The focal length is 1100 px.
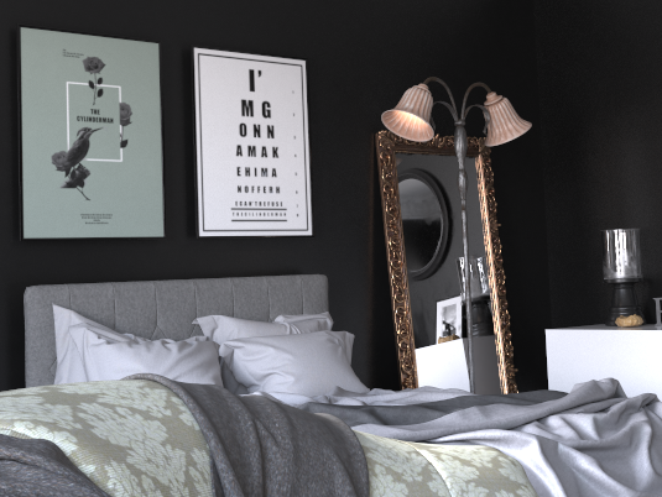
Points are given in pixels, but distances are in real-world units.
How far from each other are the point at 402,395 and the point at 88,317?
5.41ft

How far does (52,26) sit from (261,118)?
128 centimetres

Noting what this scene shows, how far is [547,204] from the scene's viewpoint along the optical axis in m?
7.82

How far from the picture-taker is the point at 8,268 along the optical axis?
217 inches

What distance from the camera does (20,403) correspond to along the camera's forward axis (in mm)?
1270

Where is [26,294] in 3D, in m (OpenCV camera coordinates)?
(-1.45, 0.22, 5.41)

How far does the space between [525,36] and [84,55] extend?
11.3 ft

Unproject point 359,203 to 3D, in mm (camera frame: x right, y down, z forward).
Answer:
(179, -282, 6820)

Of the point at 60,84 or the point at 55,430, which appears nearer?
the point at 55,430

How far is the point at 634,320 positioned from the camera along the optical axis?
22.0ft

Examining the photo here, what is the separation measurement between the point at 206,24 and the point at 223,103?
0.46m

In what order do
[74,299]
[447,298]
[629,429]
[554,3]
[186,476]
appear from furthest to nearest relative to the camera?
1. [554,3]
2. [447,298]
3. [74,299]
4. [629,429]
5. [186,476]

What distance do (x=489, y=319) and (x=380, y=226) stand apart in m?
1.02

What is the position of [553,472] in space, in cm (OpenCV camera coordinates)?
(77, 77, 377)

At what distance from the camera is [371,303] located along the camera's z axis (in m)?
6.84

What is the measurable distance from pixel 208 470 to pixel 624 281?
5915mm

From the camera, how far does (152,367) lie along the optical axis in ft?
17.0

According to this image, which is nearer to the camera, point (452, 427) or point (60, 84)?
point (452, 427)

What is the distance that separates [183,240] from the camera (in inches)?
239

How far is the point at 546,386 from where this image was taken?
7744mm

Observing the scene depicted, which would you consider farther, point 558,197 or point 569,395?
point 558,197

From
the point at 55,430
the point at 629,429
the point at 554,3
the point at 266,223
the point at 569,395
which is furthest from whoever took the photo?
the point at 554,3

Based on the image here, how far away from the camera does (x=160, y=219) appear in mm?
5941
